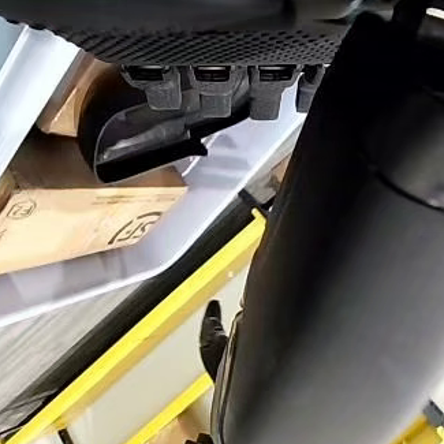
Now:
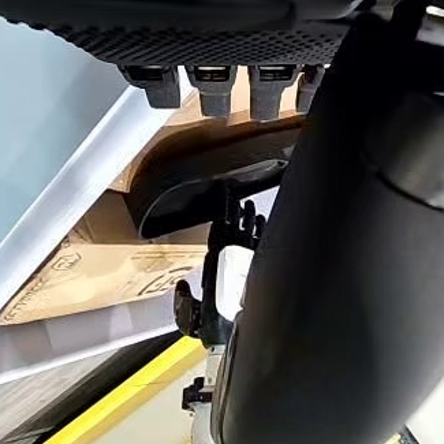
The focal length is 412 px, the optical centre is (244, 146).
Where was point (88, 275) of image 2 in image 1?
[48, 223]
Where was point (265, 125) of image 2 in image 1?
hidden
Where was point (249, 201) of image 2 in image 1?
[208, 137]
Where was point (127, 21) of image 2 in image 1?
on the gripper
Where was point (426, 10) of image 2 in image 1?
on the gripper
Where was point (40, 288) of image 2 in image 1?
out of view
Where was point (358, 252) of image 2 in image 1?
on the gripper
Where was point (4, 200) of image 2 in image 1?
out of view
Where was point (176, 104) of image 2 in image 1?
on the gripper
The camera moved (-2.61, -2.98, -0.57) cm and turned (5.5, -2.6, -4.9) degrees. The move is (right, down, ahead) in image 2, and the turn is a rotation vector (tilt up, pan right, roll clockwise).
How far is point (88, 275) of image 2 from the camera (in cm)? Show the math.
Same point in image 1: (48, 223)
Lens distortion: small
Without the rotation = (48, 223) rotated by (-5.5, 2.6, 4.9) degrees = (59, 246)
Disparity in x = 59 - 88 = -29 px
Pixels from centre = 59 - 244 = -185 px
Depth = (focal length * move right - pixels from centre * move ahead) / disparity = (412 * (-2.61) - (-185) * (-0.57)) / (-29) = (-1075.32 - 105.45) / (-29) = -1180.77 / (-29) = 40.7 cm
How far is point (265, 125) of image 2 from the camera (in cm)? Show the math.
Same point in image 1: hidden, so can't triangulate
Depth by eye ≈ 44.2 cm
